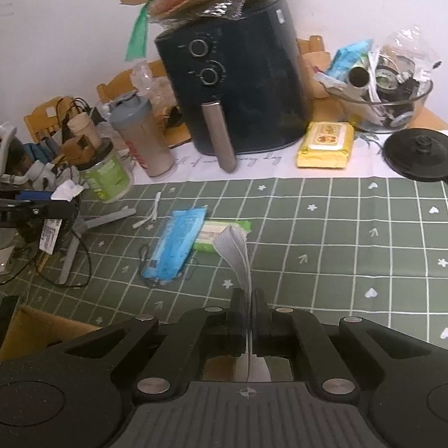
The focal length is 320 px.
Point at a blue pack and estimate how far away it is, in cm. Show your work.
Position in the image: (170, 251)
Edge pixels: (156, 280), (193, 208)
Size in the image = √((193 − 156)² + (280 − 208)²) = 81 px
Actual size ≈ 12.6 cm
Depth = focal length × actual size / size in the image = 320 × 12.6 / 81 = 49.8 cm
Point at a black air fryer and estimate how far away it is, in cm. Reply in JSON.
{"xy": [243, 65], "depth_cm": 48.6}
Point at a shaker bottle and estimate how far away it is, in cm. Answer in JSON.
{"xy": [131, 118], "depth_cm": 54.4}
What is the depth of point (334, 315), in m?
0.354
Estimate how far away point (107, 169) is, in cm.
61.3
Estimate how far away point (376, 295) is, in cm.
35.5
